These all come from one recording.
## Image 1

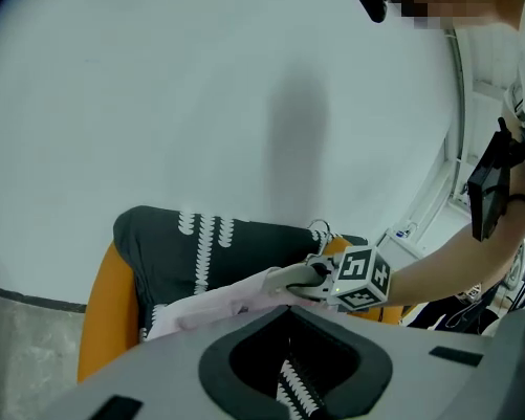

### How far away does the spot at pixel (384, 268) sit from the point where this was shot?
18.1 centimeters

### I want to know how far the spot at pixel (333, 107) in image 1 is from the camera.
50.5 centimeters

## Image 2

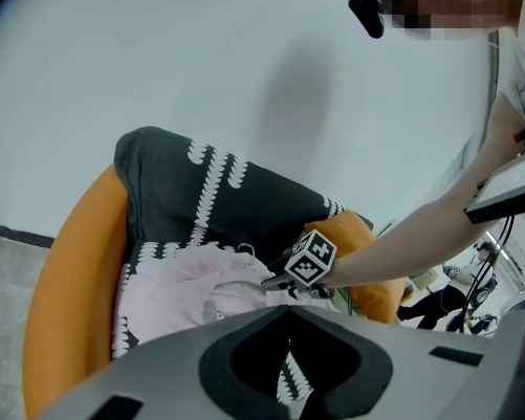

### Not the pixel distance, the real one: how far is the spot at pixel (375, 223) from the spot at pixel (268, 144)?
113.2 centimeters

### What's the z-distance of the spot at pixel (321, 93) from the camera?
43.8 centimeters

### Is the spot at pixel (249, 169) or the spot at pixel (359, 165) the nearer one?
the spot at pixel (249, 169)

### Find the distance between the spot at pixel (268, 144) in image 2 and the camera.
50.9 centimeters

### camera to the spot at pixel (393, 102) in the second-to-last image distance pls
57.7 centimeters

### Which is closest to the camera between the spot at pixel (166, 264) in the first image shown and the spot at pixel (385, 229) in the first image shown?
the spot at pixel (166, 264) in the first image shown

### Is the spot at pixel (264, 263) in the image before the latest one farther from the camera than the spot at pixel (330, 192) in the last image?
no

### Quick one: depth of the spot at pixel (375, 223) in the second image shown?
111.2 centimeters

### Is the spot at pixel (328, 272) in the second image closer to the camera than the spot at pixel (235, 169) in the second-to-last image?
yes

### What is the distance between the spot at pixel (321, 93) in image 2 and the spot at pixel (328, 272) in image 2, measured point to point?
53.0 centimeters

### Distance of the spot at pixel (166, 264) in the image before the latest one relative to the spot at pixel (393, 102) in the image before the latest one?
120.1 centimeters

